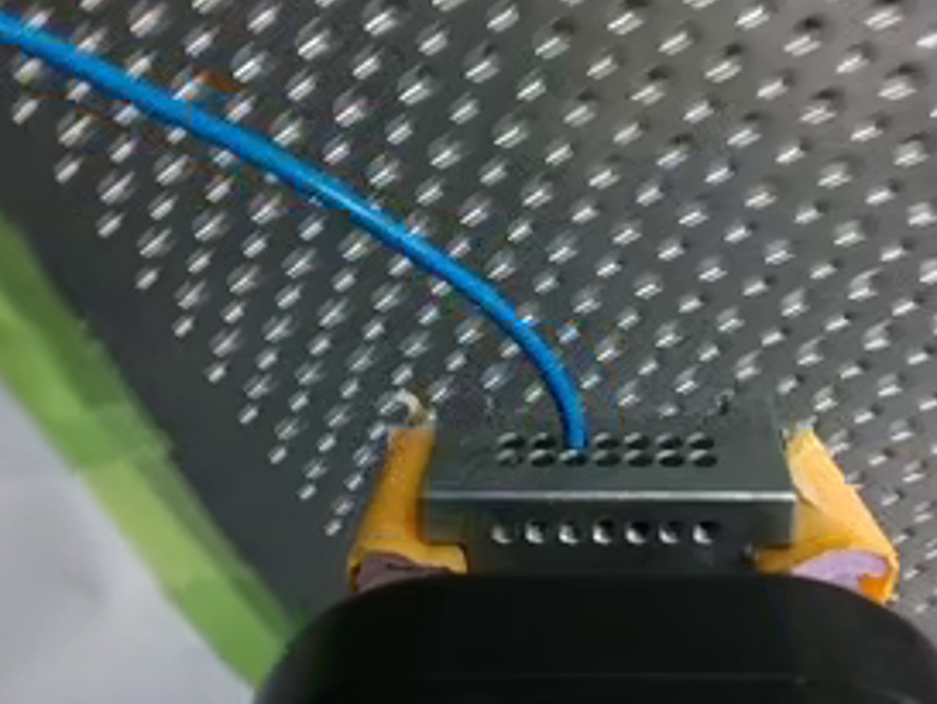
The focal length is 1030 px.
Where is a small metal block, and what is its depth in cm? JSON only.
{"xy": [660, 503], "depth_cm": 11.0}
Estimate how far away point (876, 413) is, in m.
0.336
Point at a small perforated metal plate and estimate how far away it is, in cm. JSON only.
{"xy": [852, 139], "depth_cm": 27.7}
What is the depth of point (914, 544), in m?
0.370
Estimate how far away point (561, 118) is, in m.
0.281
